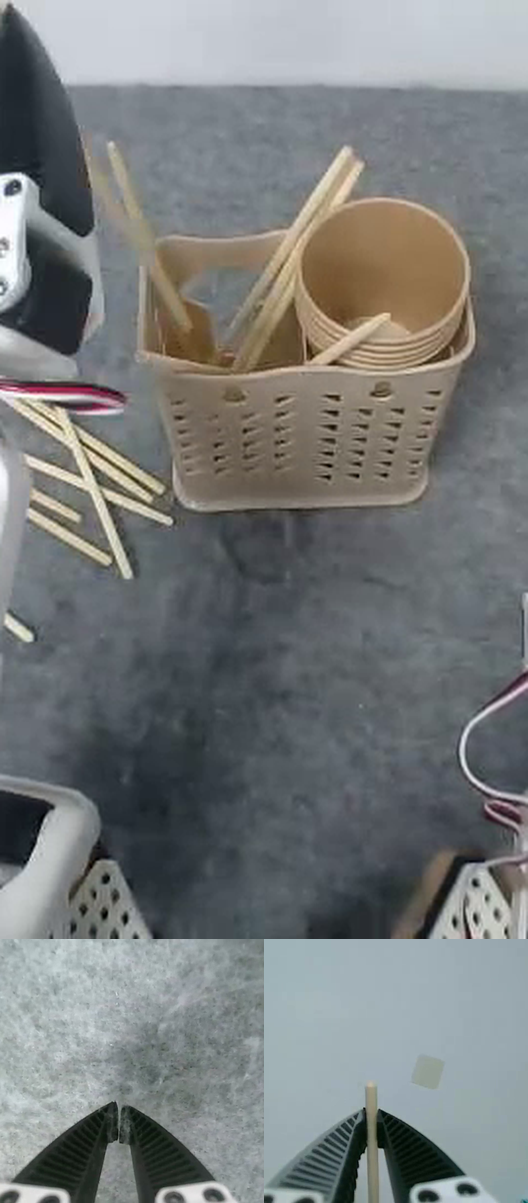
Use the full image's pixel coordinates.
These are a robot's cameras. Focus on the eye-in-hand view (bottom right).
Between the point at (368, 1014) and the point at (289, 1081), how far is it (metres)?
0.17 metres
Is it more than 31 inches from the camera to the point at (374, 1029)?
No
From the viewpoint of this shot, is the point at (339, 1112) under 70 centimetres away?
Yes
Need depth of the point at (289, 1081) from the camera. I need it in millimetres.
392 millimetres
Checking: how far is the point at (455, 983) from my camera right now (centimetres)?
42 centimetres
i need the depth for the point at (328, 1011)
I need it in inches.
15 inches
